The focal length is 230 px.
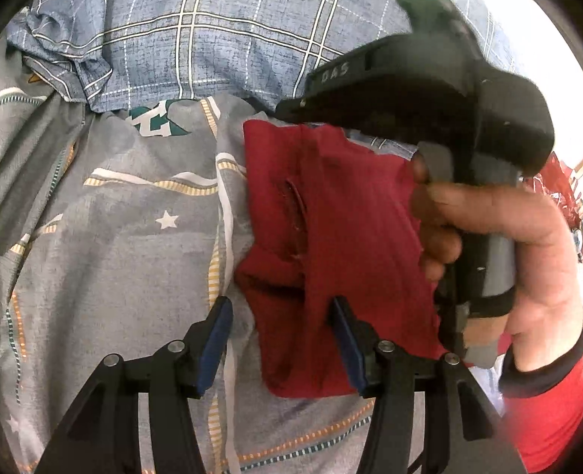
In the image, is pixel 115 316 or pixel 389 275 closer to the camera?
pixel 115 316

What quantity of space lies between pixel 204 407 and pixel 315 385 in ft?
0.210

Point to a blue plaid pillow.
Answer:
(217, 51)

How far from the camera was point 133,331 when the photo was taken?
10.8 centimetres

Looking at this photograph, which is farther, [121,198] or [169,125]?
[169,125]

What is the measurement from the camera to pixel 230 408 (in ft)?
0.326

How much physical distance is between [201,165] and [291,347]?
5.77 inches

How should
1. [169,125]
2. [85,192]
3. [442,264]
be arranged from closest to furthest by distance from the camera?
[442,264]
[85,192]
[169,125]

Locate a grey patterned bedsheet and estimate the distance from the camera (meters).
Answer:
(122, 240), 0.126 meters

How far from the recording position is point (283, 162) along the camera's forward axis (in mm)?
169

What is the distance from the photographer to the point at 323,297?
13.1 centimetres

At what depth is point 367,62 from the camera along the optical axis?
2.53 inches

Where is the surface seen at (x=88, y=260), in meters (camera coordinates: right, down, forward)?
(-0.134, 0.015, 0.111)

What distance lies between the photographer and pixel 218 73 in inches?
7.98

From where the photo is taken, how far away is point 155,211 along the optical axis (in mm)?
140

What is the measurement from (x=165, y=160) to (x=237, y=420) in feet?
0.620

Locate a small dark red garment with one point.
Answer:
(329, 240)

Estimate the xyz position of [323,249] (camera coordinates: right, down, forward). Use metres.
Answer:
(0.020, 0.008, 0.143)

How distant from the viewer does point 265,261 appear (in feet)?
0.454

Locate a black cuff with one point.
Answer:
(536, 379)

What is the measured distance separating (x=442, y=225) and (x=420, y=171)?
1.10 inches
